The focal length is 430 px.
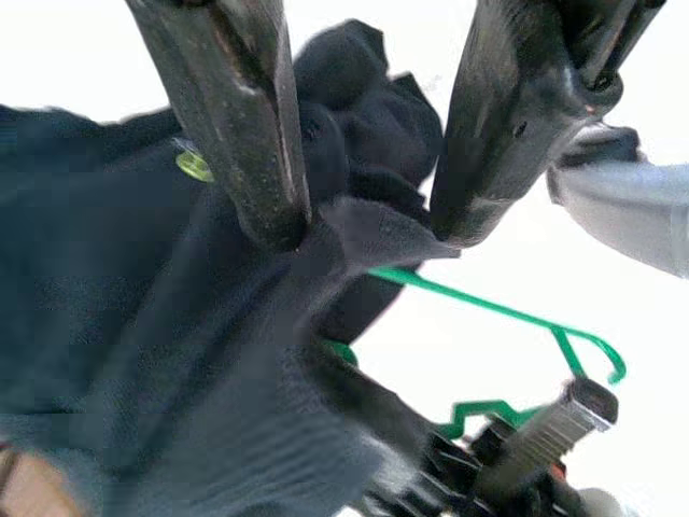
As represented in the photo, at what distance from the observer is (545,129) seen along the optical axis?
0.061m

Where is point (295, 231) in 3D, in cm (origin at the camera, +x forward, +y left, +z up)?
(8.6, 1.0, 0.7)

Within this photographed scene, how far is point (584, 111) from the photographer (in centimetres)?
5.9

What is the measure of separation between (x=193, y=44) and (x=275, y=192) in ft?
0.087

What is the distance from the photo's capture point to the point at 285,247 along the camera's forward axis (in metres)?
0.091

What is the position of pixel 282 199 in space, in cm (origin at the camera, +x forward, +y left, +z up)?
(7.6, 1.1, 1.2)

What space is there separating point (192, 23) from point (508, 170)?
49 mm

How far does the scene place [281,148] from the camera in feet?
0.216

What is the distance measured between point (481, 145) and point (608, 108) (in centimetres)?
1.8

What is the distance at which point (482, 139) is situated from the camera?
6.7cm

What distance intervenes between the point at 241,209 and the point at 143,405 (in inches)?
2.50

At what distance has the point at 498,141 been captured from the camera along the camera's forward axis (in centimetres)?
6.5

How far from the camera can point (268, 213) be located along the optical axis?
0.078m

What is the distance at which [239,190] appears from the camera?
0.070 m

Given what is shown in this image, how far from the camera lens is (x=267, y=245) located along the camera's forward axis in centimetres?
9.0

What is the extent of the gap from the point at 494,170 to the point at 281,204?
36 millimetres

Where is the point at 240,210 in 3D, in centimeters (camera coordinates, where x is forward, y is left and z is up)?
(7.7, 1.9, 1.0)
